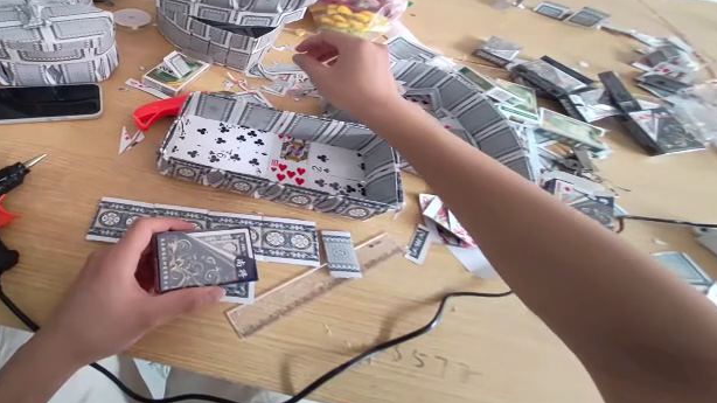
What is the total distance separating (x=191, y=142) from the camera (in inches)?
16.60

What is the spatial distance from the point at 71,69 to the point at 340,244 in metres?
0.421

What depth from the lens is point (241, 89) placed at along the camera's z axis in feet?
1.636

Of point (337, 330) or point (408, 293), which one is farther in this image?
point (408, 293)

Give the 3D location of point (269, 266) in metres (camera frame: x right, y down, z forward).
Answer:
(-0.087, 0.088, 0.406)

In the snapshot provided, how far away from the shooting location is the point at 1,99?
0.383 metres

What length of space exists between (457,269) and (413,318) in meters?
0.090

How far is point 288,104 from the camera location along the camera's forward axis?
52.7 cm

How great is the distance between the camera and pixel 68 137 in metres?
0.345

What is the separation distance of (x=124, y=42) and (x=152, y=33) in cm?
5.5

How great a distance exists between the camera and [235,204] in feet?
1.366

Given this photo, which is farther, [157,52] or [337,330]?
[157,52]

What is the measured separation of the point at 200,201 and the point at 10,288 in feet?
0.683

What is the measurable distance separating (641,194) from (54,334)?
74.4cm

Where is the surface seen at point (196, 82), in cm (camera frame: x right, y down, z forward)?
(-20.9, -21.4, 46.6)

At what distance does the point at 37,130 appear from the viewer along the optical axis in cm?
33.0

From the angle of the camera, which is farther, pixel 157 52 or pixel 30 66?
pixel 157 52

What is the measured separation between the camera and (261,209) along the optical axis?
0.427 m

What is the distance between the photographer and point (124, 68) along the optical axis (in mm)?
427

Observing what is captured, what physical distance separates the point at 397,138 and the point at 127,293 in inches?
10.34

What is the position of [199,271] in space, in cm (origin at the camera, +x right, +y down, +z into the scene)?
(-12.7, 8.4, 31.9)
